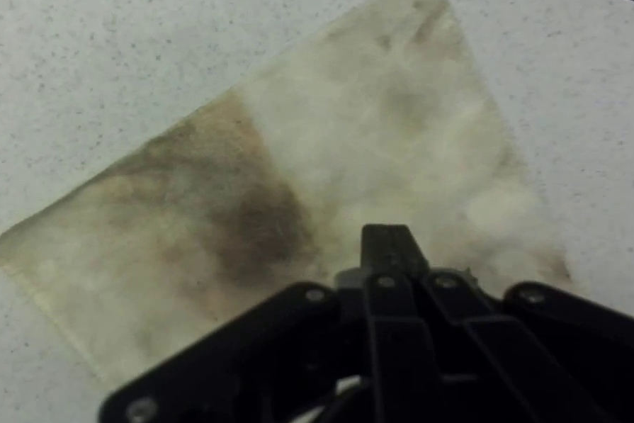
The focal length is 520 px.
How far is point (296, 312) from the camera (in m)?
0.114
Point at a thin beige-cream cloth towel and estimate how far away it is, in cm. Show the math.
Position in the image: (353, 139)
Endpoints: (88, 360), (503, 122)
Span in pixels = sqrt((503 - 88)**2 + (360 - 122)**2) = 478 px
Actual span ~ 29.3 cm
Distance = focal length * actual span / span in pixels = 520 * 29.3 / 478 = 31.9 cm
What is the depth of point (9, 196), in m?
0.288
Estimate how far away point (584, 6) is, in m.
0.301
